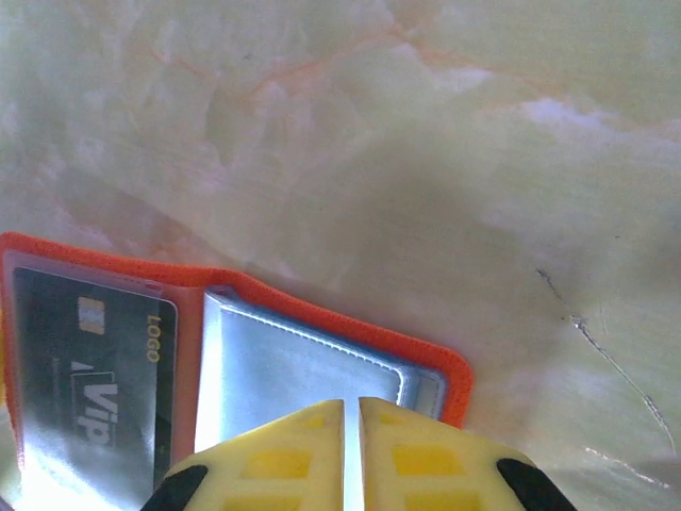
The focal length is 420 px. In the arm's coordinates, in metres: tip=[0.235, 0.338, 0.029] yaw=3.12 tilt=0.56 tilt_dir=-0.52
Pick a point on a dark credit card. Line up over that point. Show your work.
Dark credit card: pixel (96, 345)
Where the gripper would land: (382, 386)
Error right in the image: about -0.085 m
Error up in the image: about 0.005 m
Image right, in the arm's axes = (cos(yaw), sin(yaw)) = (cos(3.12), sin(3.12)) = (-1.000, 0.022)
Image up, in the arm's axes = (-sin(yaw), cos(yaw)) = (-0.022, -1.000)
Move = error right * image right + error up * image up = -0.085 * (-1.000, 0.022) + 0.005 * (-0.022, -1.000) = (0.085, -0.007) m
Target = tip + move = (0.235, 0.338) + (0.085, -0.007) = (0.320, 0.331) m
Distance to move = sqrt(0.085^2 + (-0.007)^2) = 0.085 m
Lined up to begin with (within 0.02 m)? 0.085 >= 0.02, so no
